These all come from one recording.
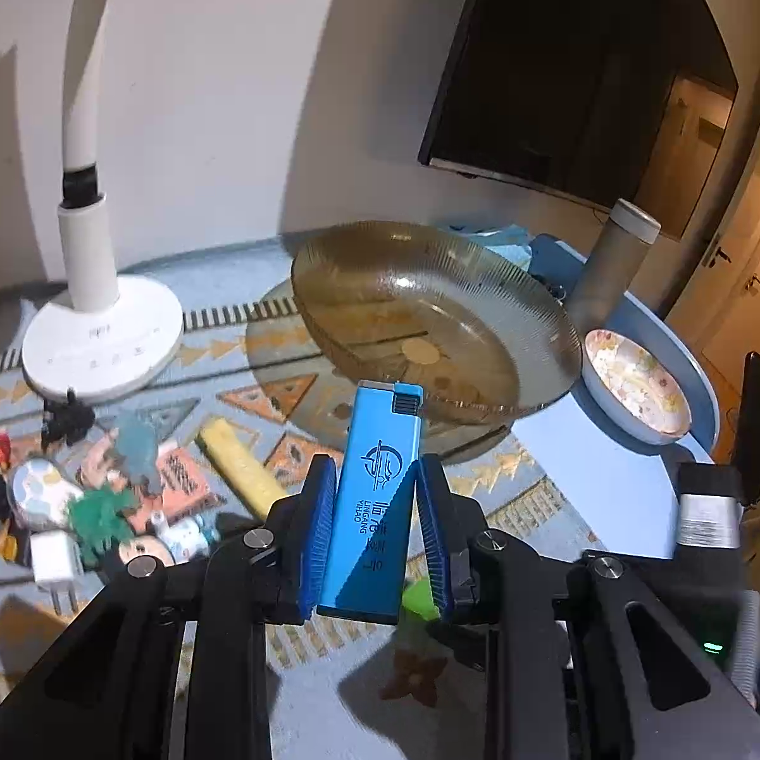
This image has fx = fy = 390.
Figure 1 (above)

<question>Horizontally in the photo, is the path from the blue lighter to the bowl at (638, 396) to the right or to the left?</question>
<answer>right</answer>
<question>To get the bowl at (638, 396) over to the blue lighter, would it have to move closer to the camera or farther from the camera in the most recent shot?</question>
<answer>closer</answer>
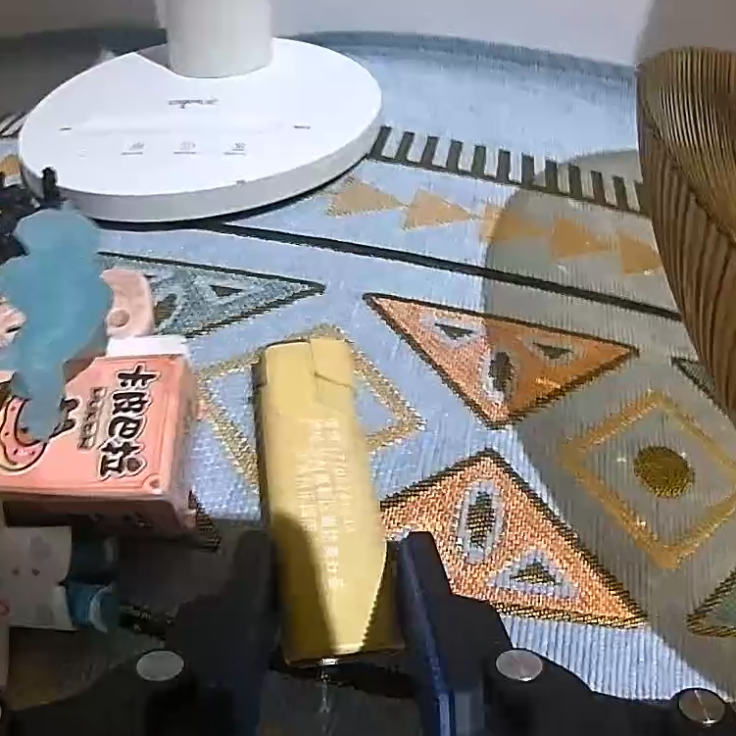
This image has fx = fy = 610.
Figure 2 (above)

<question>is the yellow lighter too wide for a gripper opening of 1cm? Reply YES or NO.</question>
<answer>YES</answer>
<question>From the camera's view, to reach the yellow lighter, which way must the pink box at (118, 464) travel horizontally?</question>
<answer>right</answer>
